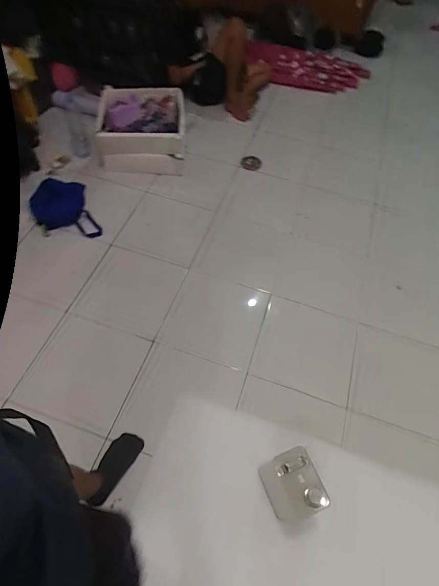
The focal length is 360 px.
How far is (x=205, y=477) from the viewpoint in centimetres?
137.5

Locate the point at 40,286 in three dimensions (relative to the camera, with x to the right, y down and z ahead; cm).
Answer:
(-76.1, -2.9, 154.0)

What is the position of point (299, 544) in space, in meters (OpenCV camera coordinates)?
(0.269, 0.852, 1.225)

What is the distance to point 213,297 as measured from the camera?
68.25 inches

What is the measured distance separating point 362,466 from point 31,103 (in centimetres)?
217.0

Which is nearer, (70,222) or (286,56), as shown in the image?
(70,222)

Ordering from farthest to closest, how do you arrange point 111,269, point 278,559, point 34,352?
1. point 111,269
2. point 34,352
3. point 278,559

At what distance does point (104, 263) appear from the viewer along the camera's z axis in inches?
65.56

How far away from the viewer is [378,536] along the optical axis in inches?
47.25

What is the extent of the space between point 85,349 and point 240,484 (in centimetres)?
80.8

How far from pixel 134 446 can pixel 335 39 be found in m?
2.610

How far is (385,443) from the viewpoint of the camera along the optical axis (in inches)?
54.53

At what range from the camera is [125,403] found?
4.789ft

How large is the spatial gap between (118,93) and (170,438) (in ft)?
5.550

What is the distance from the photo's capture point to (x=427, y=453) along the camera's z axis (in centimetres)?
134.2

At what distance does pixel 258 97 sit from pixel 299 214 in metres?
0.827

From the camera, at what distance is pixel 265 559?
124.6 centimetres

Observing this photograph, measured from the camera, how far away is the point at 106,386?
58.25 inches

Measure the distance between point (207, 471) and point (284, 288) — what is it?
2.762 ft

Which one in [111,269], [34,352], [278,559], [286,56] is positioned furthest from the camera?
[286,56]

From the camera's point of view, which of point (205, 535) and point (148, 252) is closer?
point (205, 535)

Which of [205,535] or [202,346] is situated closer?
[205,535]

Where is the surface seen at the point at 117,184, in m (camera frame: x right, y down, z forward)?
(-0.525, -0.560, 1.871)
